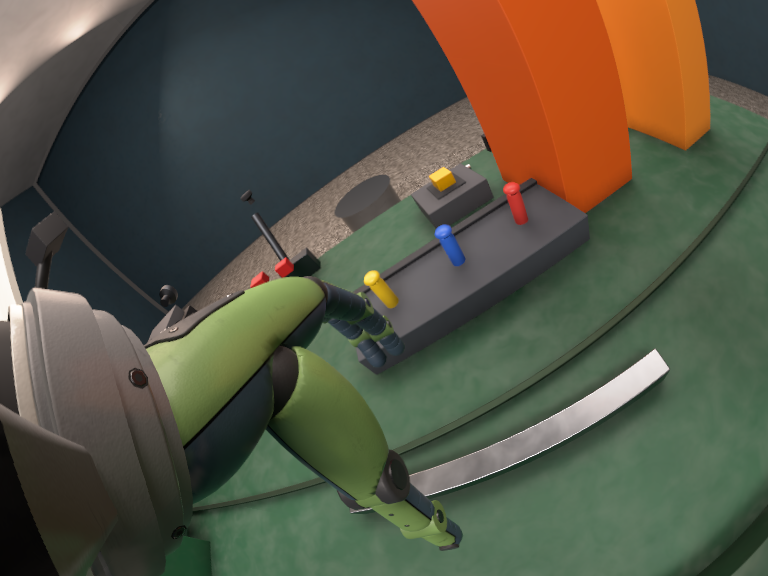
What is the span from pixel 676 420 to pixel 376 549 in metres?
0.375

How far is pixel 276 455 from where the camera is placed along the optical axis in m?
0.445

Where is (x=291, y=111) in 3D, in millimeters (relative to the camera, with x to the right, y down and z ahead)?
(-1296, -2472, 3536)

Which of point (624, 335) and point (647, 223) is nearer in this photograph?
point (624, 335)

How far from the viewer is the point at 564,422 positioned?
0.791ft

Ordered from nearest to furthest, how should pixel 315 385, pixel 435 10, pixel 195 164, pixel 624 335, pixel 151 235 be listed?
pixel 315 385 → pixel 624 335 → pixel 435 10 → pixel 195 164 → pixel 151 235

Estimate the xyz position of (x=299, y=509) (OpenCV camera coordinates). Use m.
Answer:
(-0.128, 0.336, 0.353)

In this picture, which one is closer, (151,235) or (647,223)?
(647,223)

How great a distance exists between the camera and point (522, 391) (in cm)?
30.6

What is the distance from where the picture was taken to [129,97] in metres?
2.585

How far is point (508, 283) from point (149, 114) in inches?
199.18

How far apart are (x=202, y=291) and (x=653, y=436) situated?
576.2 cm

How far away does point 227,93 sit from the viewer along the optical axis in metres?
3.117

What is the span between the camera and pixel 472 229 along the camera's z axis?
0.467 meters

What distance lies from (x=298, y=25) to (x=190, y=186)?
285.1cm

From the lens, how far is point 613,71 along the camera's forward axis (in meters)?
0.263

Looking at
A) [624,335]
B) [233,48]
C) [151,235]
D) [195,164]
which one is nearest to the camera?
[624,335]

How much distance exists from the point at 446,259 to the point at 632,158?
0.460 meters

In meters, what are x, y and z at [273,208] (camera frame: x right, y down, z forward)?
(-1.736, -1.249, 4.356)

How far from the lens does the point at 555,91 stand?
28.1 cm

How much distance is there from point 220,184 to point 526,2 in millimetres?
4710

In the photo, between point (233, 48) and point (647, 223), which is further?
point (233, 48)

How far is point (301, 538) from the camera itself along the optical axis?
0.317m
